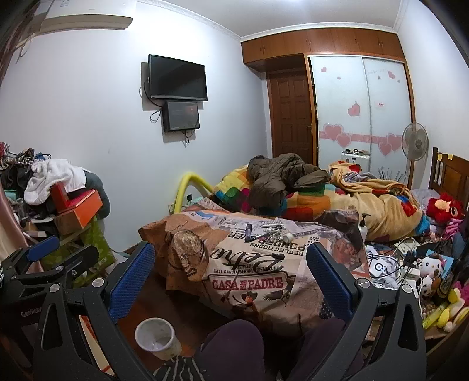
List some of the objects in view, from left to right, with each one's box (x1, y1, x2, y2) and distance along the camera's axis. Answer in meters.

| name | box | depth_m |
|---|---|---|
| black flat-screen television | [149, 55, 208, 101] | 1.324 |
| yellow foam tube | [174, 172, 213, 213] | 1.759 |
| dark green jacket | [247, 154, 329, 210] | 0.905 |

